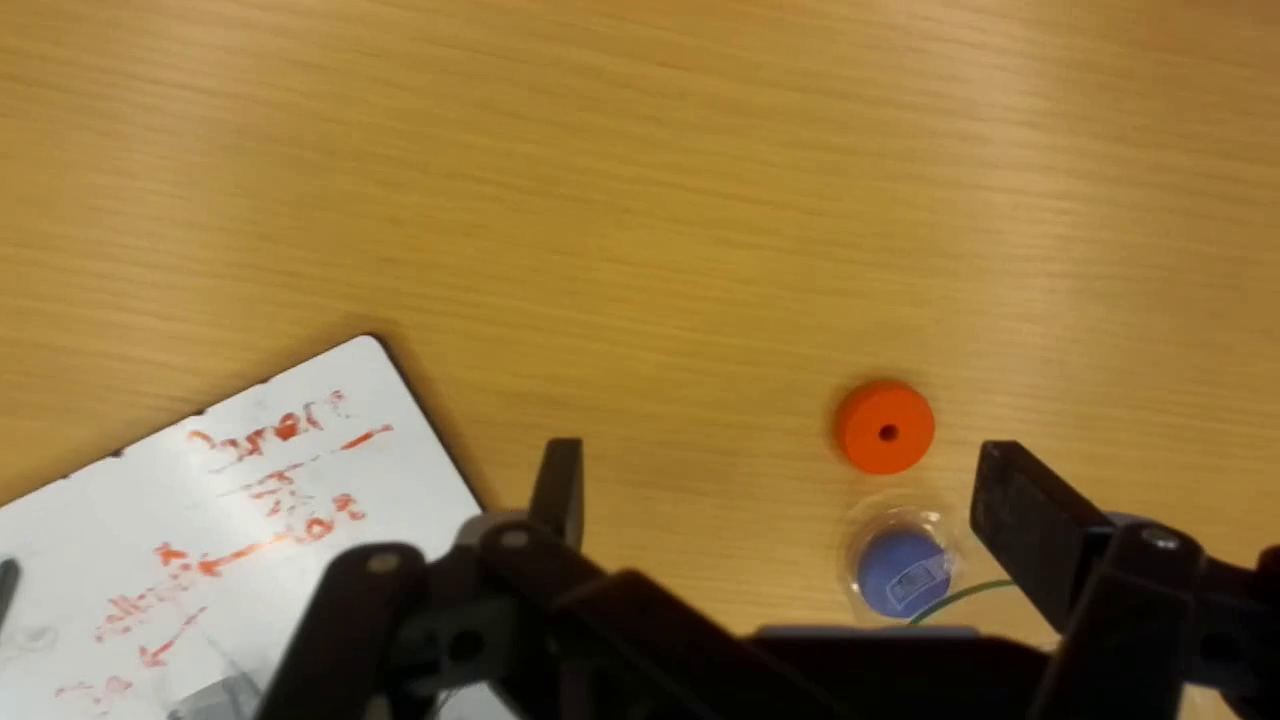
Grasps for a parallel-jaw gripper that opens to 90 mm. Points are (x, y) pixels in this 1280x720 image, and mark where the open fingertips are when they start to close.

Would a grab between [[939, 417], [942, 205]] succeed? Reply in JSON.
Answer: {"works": false, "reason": "slips"}

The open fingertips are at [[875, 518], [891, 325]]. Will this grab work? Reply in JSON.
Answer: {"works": true}

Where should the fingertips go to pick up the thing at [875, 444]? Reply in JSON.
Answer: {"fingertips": [[824, 471], [941, 375]]}

